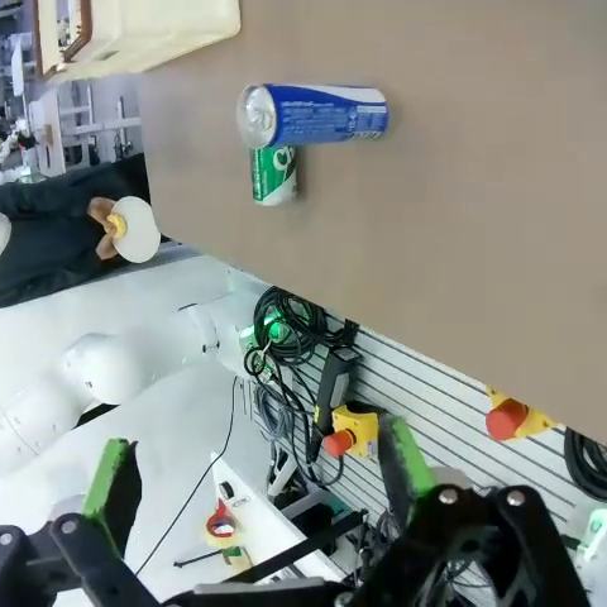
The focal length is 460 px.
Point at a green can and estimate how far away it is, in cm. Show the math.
Position in the image: (272, 163)
Edges: (252, 176), (295, 175)
Size in pixels = √((295 − 252)² + (176 − 175)²) = 43 px
Physical size ≈ 4.9 cm
Depth = focal length × physical size ÷ size in pixels = 460 × 4.9 ÷ 43 = 52.4 cm
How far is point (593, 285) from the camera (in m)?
0.275
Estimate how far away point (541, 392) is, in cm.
33.5
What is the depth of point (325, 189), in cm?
49.0
